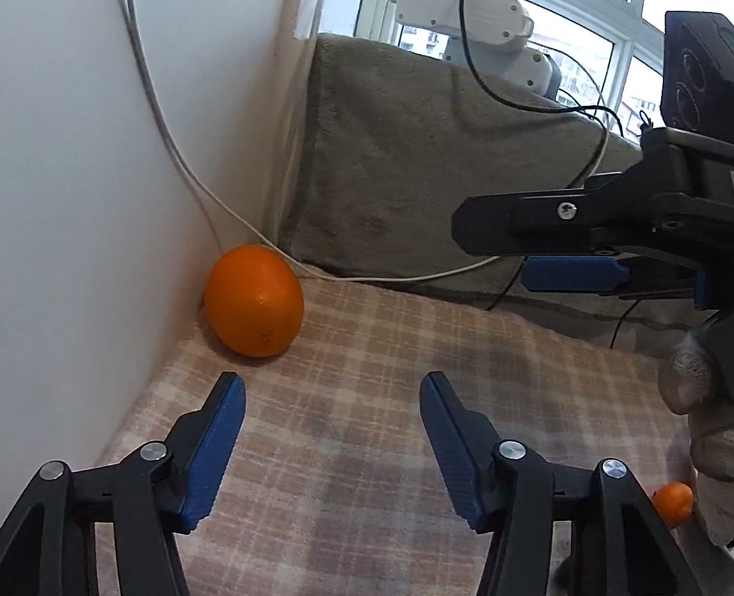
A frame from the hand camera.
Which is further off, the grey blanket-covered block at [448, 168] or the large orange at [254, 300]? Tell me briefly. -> I think the grey blanket-covered block.
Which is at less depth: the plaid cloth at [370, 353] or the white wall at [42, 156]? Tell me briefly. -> Should be the white wall.
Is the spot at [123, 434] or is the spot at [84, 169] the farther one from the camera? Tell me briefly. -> I think the spot at [123, 434].
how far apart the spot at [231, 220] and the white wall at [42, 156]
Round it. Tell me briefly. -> Roughly 7 in.
